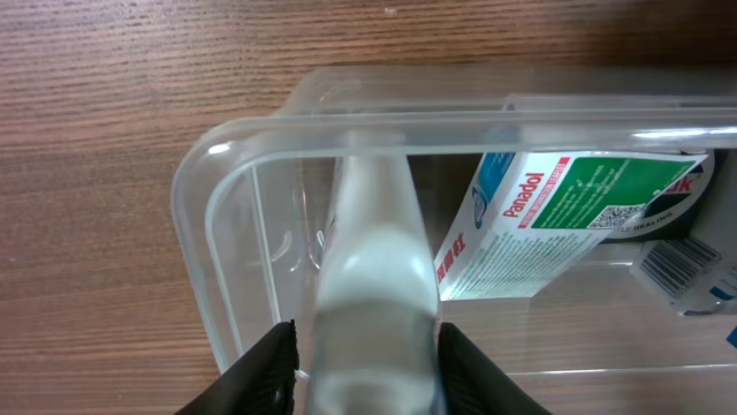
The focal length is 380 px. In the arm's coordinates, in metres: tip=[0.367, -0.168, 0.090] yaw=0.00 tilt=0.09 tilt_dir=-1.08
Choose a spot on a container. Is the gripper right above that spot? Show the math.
Container: pixel (594, 324)
Spot straight below the gripper: (359, 170)
Gap right in the image ≈ 0.159 m
Gap up in the image ≈ -0.118 m
Image right, in the arm's axes = (cos(yaw), sin(yaw)) = (cos(0.00), sin(0.00)) = (1.000, 0.000)
Image up, in the arm's axes = (-sin(yaw), cos(yaw)) = (0.000, 1.000)
Move = gap right × image right + gap up × image up = 0.159 × (1.000, 0.000) + (-0.118) × (0.000, 1.000) = (0.159, -0.118) m
New position = tip + move = (0.367, -0.168) + (0.159, -0.118) = (0.526, -0.286) m
Distance to move = √(0.159² + (-0.118)²) = 0.198 m
Lined up (within 0.02 m)? 0.198 ≥ 0.02, so no
